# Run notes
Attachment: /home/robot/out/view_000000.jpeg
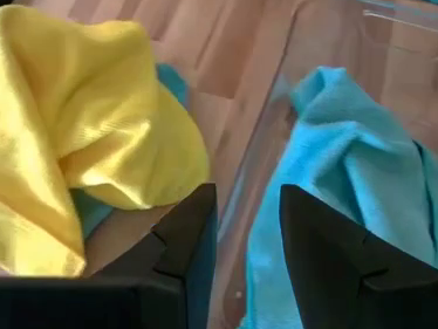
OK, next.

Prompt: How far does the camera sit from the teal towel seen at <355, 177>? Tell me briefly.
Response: 259 mm from the camera.

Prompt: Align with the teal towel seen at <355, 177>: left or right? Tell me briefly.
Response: Right, I think.

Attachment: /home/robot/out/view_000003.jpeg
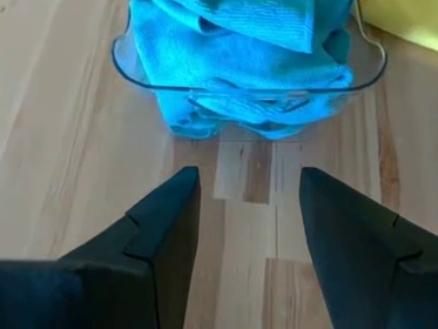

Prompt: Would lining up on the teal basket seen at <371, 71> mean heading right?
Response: yes

